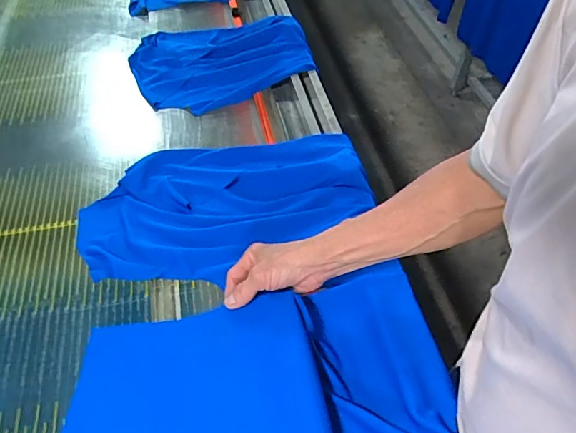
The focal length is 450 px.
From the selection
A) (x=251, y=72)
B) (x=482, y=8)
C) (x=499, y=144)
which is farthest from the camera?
(x=482, y=8)

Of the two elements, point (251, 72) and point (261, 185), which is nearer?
point (261, 185)

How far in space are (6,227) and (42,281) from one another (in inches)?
4.87

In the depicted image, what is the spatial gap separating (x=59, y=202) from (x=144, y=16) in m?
0.567

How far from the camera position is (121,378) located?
1.602 feet

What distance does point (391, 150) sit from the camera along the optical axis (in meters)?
1.842

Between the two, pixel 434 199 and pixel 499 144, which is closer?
pixel 499 144

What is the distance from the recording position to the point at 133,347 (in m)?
0.510

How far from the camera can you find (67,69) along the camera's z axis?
86.6 centimetres

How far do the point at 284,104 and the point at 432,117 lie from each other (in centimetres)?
140.0

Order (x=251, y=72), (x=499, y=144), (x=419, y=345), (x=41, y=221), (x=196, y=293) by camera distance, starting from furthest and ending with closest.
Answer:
(x=251, y=72), (x=41, y=221), (x=196, y=293), (x=419, y=345), (x=499, y=144)

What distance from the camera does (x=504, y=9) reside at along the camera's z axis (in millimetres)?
1658

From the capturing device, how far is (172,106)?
31.89 inches

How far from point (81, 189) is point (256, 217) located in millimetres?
289

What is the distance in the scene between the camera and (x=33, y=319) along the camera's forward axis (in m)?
0.536

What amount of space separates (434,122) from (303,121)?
4.479 ft

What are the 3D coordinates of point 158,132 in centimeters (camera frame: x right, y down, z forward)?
(-22.6, -14.6, 76.4)

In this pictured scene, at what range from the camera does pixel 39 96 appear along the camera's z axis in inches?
32.44

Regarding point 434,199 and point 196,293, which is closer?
point 434,199

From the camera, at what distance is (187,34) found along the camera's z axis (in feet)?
3.097

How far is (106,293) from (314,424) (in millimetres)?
301

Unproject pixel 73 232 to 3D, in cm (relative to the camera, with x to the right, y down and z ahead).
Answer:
(-31.0, 2.3, 62.5)

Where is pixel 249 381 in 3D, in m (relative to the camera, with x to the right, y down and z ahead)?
(-0.044, 0.181, 0.490)
